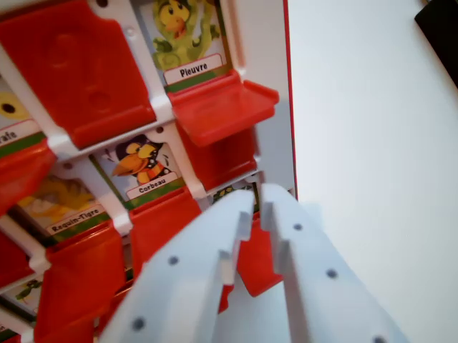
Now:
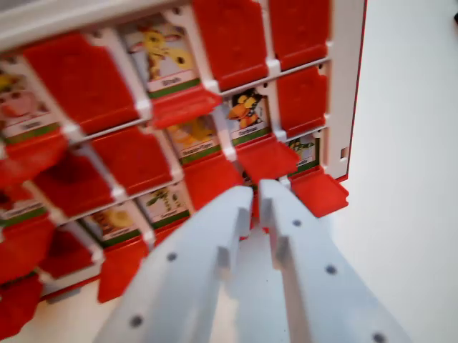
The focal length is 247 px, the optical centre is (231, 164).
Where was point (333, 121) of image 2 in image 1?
[267, 163]
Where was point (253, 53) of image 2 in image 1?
[125, 92]
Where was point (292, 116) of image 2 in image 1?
[209, 165]
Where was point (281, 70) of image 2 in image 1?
[175, 111]
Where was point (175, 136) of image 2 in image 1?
[33, 209]
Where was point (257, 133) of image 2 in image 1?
[167, 187]
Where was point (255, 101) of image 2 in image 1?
[154, 149]
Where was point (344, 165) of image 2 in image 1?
hidden
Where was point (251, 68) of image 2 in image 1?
[125, 112]
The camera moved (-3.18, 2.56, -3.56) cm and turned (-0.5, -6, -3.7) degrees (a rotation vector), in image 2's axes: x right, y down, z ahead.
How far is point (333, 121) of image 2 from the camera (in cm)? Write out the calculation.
Same point in image 1: (267, 163)
Lens distortion: small
With the camera's turn undone = (267, 163) rotated by (0.5, 6, 3.7) degrees = (294, 164)
Parallax in y = 164 - 121 = 43 px
Pixels from centre = 164 - 164 = 0 px
Depth = (focal length * move down - pixels from centre * move ahead) / parallax = (247 * 2.56 - 0 * (-3.56)) / 43 = (632.32 - 0) / 43 = 632.32 / 43 = 14.7 cm
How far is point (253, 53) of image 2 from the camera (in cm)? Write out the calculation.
Same point in image 1: (125, 92)
Lens distortion: small
With the camera's turn undone = (125, 92) rotated by (0.5, 6, 3.7) degrees = (159, 87)
Parallax in x = 159 - 253 = -94 px
Pixels from centre = 159 - 231 = -72 px
Depth = (focal length * move right - pixels from centre * move ahead) / parallax = (247 * (-3.18) - (-72) * (-3.56)) / (-94) = (-785.46 - 256.32) / (-94) = -1041.78 / (-94) = 11.1 cm
